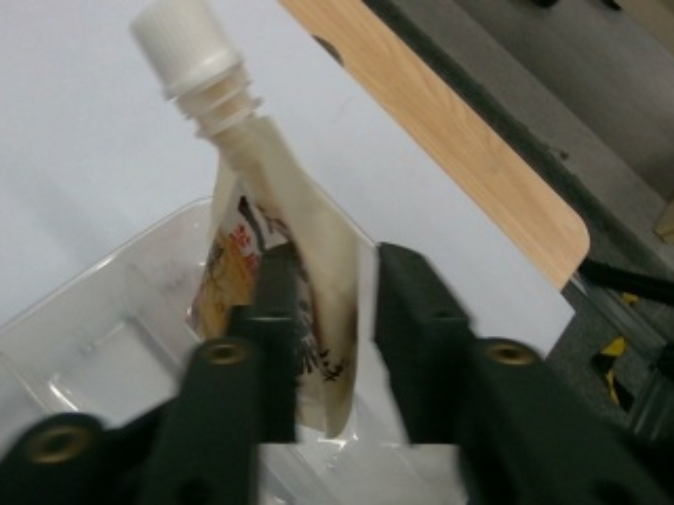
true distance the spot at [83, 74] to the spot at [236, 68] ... 216 millimeters
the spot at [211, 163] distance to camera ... 260 millimeters
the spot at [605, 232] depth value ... 1275 millimeters
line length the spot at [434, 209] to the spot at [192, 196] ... 155 millimeters
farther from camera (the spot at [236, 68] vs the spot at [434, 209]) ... the spot at [434, 209]
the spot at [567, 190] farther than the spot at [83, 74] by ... 1031 millimeters
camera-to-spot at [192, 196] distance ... 249 millimeters
